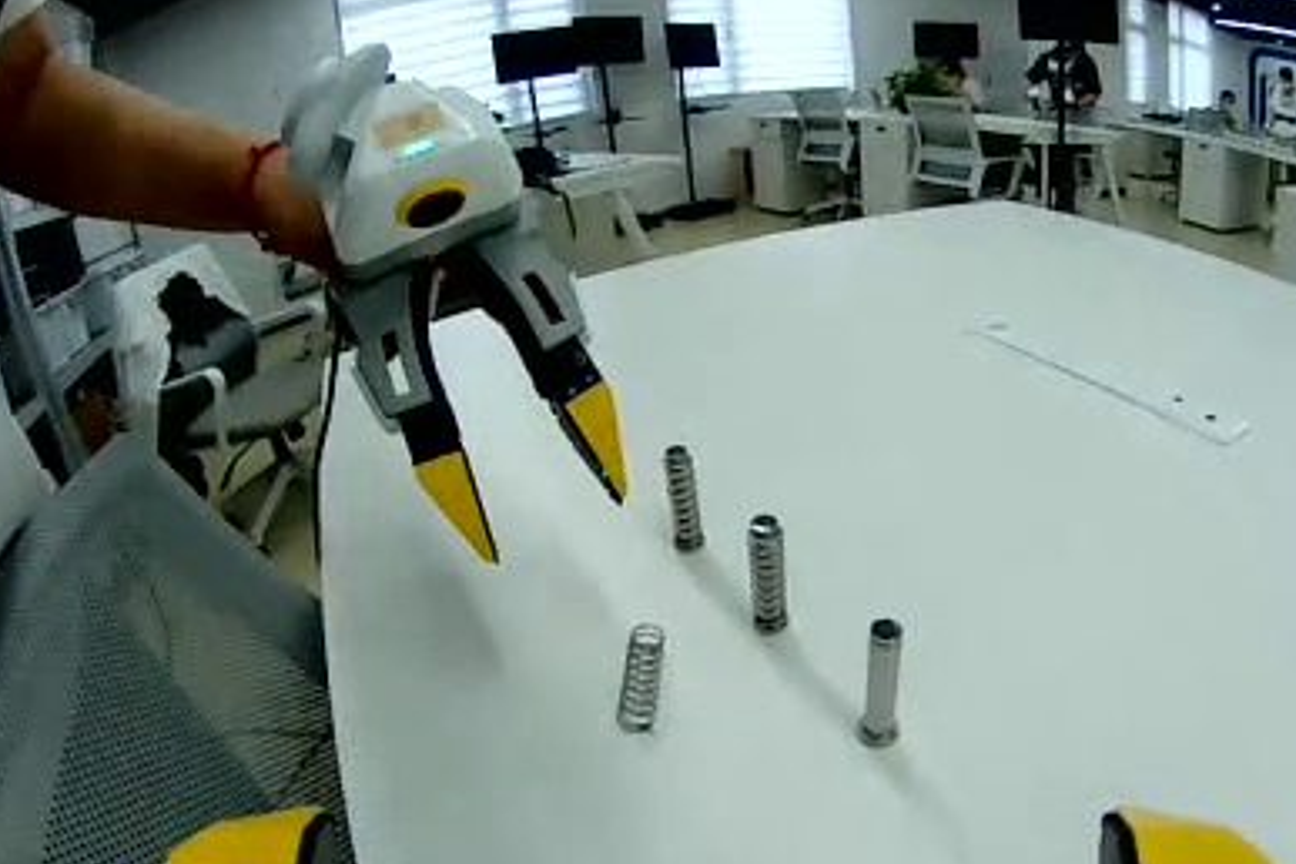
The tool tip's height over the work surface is 4.4 in.
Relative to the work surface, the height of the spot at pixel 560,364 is 5.1 in.
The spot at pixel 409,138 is 9.3 in above the work surface.
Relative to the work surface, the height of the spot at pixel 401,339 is 6.2 in.
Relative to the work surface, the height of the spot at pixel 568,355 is 5.2 in.
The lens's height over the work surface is 9.1 in.
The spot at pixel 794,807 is 0.0 in above the work surface.
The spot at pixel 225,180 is 9.7 in above the work surface.
